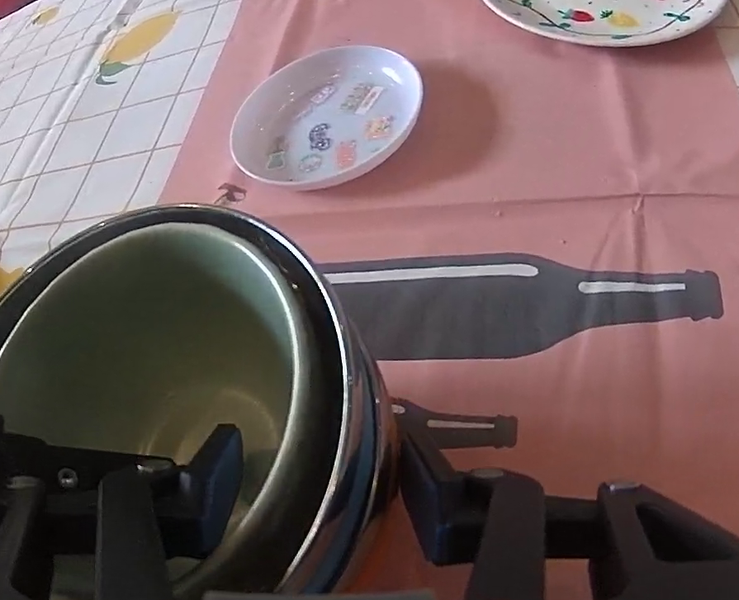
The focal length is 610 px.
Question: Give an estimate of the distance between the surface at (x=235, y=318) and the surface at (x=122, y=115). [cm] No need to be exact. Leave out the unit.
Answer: 29

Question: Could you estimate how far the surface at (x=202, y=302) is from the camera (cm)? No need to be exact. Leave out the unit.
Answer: 15

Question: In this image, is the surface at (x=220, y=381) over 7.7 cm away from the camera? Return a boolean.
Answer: True

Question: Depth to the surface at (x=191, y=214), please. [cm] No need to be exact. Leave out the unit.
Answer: 14

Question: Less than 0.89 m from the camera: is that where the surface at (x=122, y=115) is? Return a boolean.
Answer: True

